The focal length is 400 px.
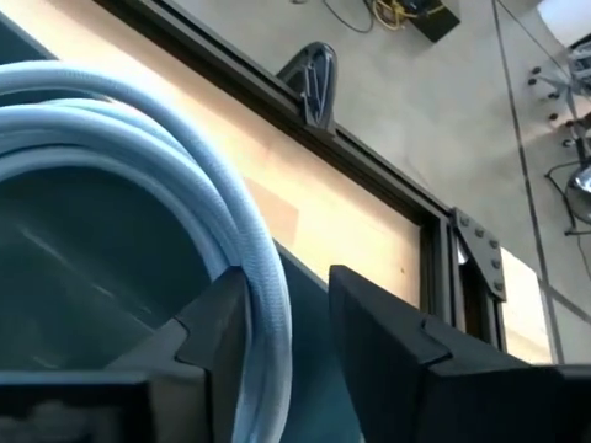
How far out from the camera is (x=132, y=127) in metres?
0.099

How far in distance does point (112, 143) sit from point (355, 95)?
2.137 meters

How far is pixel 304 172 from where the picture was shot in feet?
0.920

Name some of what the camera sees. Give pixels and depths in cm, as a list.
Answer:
- light blue coil [51, 148]: 10.2 cm

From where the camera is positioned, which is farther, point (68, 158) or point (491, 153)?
point (491, 153)

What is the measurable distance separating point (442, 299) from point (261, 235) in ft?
0.791

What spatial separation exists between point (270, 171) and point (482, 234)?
8.28 inches

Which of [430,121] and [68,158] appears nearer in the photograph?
[68,158]

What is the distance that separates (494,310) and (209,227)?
0.301m

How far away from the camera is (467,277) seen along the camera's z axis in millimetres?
341

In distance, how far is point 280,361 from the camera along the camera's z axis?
0.321 ft

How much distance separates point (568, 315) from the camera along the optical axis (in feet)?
8.805

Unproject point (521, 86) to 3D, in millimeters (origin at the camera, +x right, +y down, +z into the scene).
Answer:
(2031, -1220, 3785)

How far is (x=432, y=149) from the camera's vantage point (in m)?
2.410

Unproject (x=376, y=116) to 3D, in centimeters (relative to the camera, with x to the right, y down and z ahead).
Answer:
(41.9, -55.5, 215.3)

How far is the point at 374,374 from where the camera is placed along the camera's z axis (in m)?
0.084

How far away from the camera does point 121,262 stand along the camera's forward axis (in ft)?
0.442
